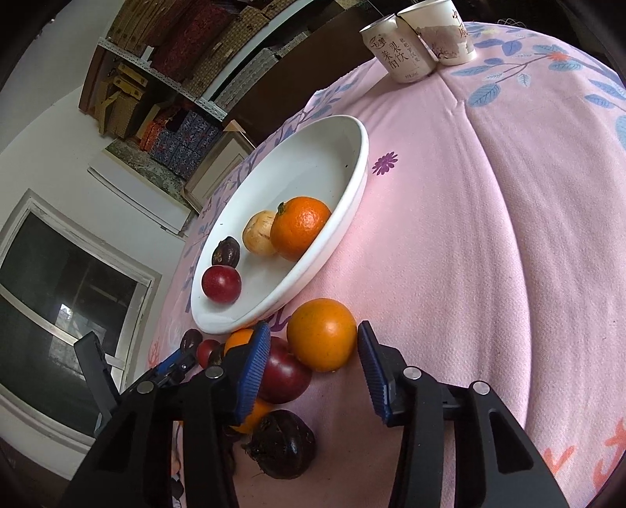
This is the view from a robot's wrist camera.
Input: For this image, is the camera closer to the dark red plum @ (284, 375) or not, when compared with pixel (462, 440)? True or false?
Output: false
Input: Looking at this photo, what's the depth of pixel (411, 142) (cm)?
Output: It's roughly 16.7 centimeters from the lens.
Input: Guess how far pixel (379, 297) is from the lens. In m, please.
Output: Looks like 0.130 meters.
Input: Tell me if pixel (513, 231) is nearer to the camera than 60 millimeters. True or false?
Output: false
